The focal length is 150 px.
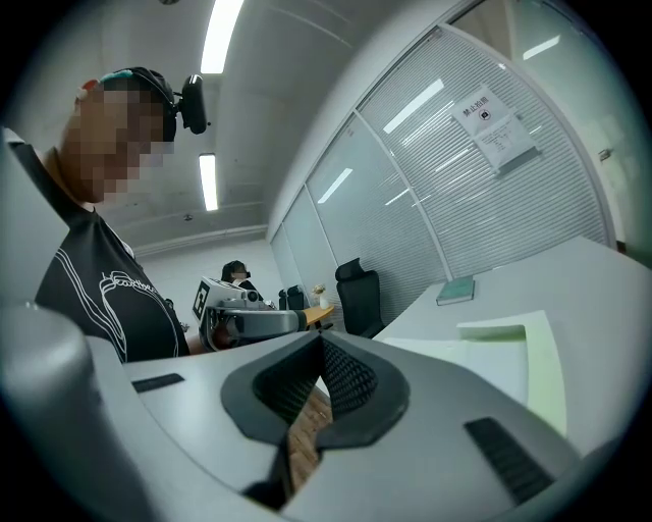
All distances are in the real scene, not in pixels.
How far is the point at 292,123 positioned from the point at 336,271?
2438 millimetres

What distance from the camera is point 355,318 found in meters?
1.419

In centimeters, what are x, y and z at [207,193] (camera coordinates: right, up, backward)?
(-194.5, 106.2, -208.0)

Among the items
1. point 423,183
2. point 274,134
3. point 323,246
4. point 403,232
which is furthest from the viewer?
point 274,134

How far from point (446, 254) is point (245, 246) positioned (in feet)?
13.529

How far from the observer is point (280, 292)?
11.996ft

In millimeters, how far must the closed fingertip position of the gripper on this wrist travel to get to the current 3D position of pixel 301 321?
57

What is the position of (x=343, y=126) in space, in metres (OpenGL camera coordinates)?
(0.201, 1.369, -1.326)

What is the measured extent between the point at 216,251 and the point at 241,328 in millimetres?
4204

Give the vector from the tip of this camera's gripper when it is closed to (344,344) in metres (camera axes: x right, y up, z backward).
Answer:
(0.019, 0.001, 0.022)

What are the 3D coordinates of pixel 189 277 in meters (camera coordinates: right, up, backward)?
(-3.201, -0.489, -2.956)

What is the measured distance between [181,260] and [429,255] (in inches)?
184.88

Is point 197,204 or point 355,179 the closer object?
point 355,179

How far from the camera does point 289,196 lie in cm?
254.5

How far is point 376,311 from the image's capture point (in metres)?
1.220

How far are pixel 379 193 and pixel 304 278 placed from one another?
1984 mm

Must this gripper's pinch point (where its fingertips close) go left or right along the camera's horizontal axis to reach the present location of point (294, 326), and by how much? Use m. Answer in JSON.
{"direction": "left", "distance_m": 0.025}

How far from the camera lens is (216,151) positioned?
2152 millimetres

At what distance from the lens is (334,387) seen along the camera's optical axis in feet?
0.272

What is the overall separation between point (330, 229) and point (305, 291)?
144.3 cm

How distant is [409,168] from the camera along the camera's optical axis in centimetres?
97.1

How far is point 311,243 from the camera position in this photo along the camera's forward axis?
230.5 centimetres

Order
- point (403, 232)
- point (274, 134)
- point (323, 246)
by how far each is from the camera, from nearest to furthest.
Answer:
1. point (403, 232)
2. point (323, 246)
3. point (274, 134)

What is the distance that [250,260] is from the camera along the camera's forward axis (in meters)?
3.718

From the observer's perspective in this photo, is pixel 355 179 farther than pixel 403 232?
Yes

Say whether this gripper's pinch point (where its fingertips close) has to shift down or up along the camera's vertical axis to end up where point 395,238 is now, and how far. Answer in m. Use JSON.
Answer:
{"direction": "up", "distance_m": 0.214}

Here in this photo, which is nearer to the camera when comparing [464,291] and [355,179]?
[464,291]
